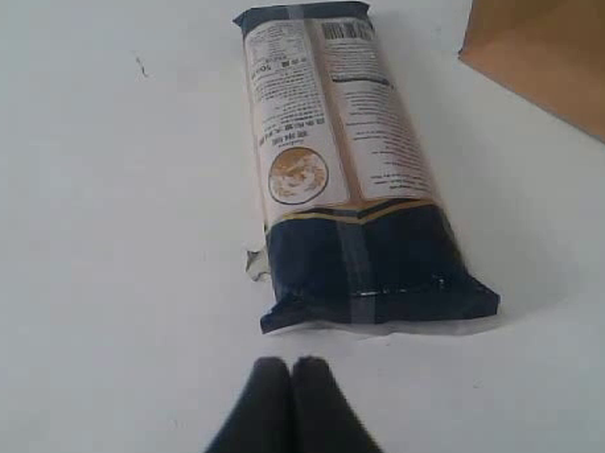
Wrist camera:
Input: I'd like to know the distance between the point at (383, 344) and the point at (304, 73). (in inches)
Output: 7.2 in
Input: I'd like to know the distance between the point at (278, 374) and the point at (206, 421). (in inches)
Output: 6.5 in
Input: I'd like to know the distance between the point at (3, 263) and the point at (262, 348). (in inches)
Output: 5.7 in
